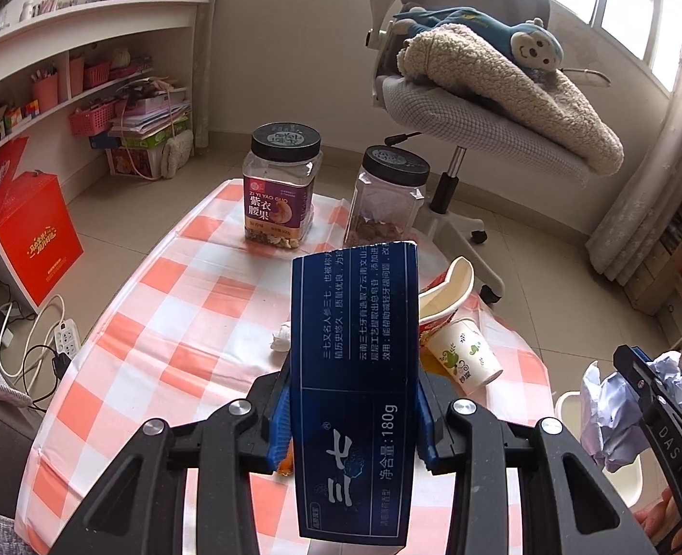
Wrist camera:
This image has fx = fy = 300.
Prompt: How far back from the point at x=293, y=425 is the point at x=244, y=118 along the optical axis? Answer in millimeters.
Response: 1056 millimetres

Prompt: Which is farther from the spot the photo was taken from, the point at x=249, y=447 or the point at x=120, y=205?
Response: the point at x=120, y=205

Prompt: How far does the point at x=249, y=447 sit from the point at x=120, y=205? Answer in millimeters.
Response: 1199 millimetres

